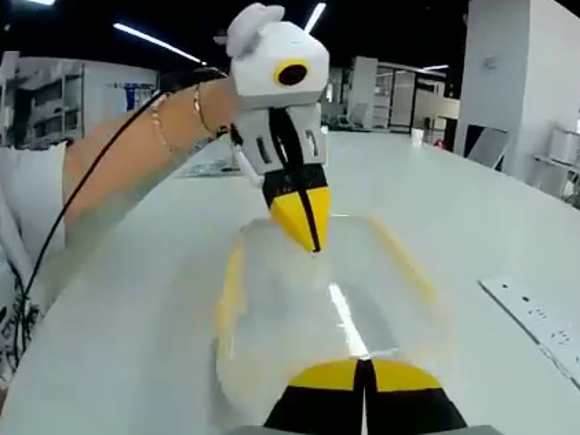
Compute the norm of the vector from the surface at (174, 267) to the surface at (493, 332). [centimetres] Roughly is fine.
39 cm
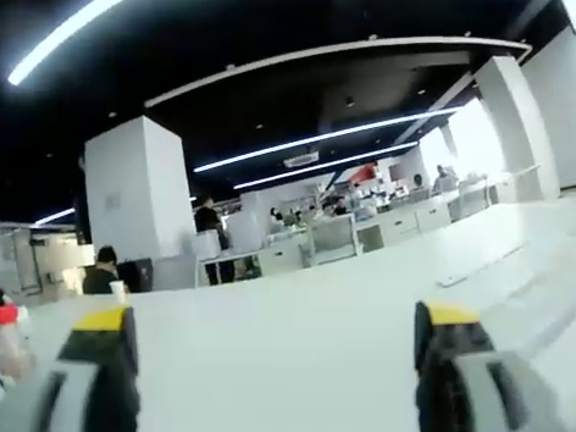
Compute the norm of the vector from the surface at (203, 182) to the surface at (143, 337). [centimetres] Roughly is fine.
503 cm
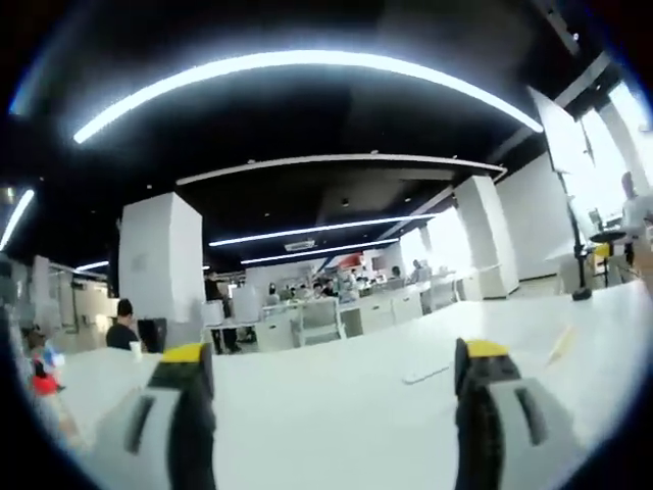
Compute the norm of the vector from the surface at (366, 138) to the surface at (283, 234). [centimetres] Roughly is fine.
292 cm
